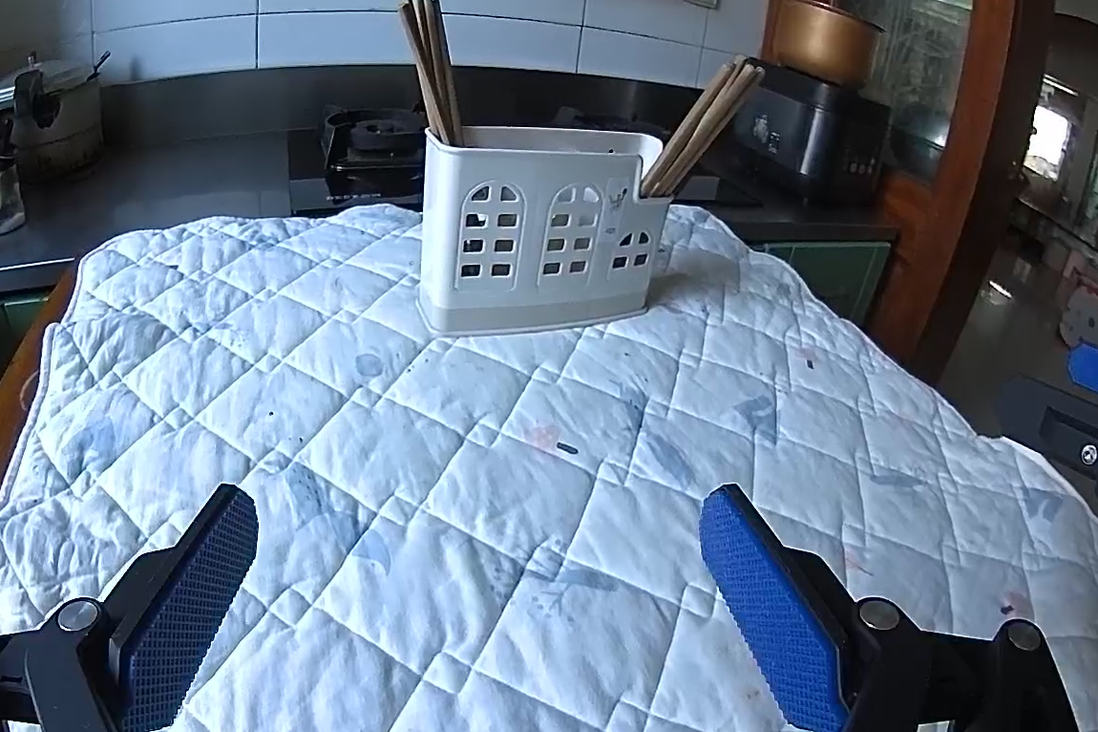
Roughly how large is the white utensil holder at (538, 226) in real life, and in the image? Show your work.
Actual span ≈ 15.7 cm
Opposite edges: (544, 128), (544, 329)
Apparent span = 329 - 128 = 201 px
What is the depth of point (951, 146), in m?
0.830
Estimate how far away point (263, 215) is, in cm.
67.1
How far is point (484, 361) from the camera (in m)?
0.416
